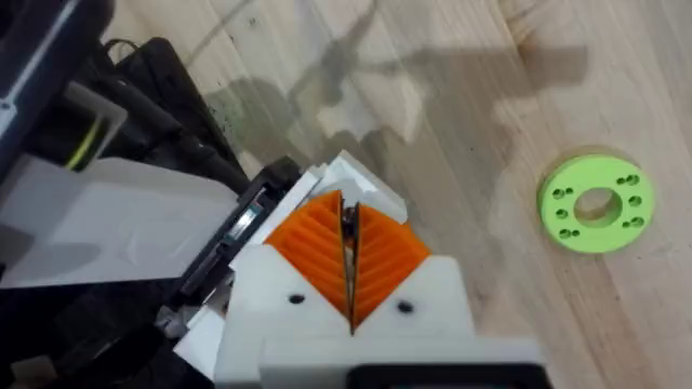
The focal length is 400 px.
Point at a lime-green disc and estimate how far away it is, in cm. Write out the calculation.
Location: (595, 233)
Endpoints: (596, 155), (596, 252)
Size in the image = 252 - 155 = 97 px
True size: about 8.7 cm
Depth = focal length * true size / size in the image = 400 * 8.7 / 97 = 35.9 cm
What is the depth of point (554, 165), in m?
0.357
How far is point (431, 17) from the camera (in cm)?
34.4
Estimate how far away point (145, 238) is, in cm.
16.8
